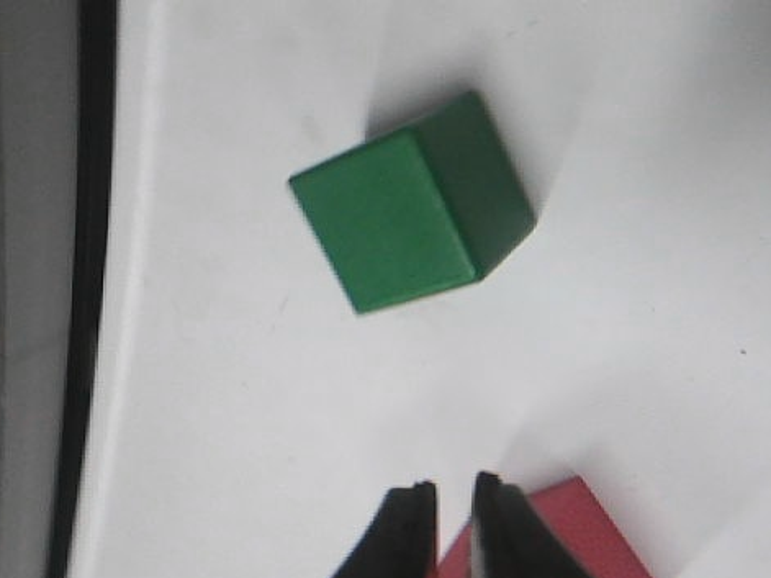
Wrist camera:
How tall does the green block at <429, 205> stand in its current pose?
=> 1.9 inches.
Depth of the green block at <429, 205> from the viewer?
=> 8.4 inches.
